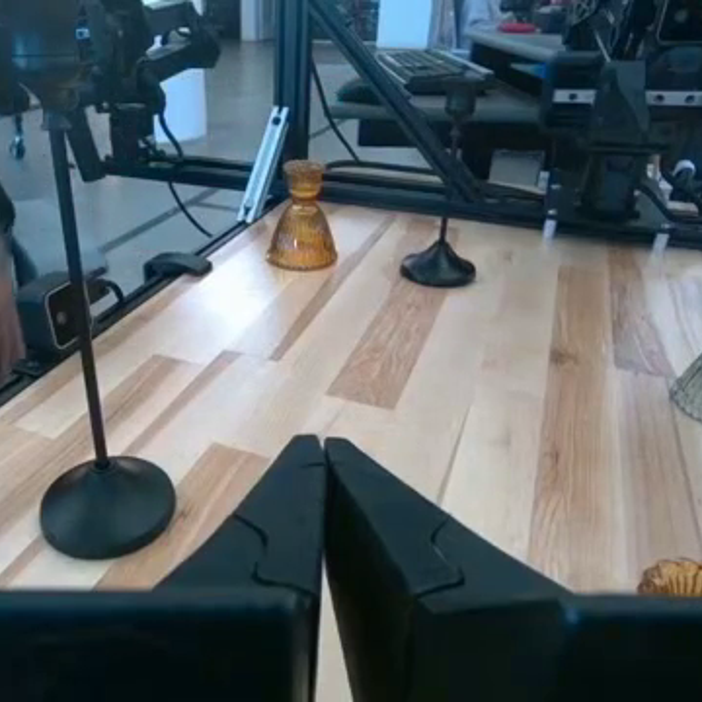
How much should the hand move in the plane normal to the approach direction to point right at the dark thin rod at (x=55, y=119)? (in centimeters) 8.2 centimeters to the left, 5.5 centimeters up
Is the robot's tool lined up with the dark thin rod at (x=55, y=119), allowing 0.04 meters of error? no
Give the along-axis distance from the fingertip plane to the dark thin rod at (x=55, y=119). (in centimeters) about 13.6 centimeters
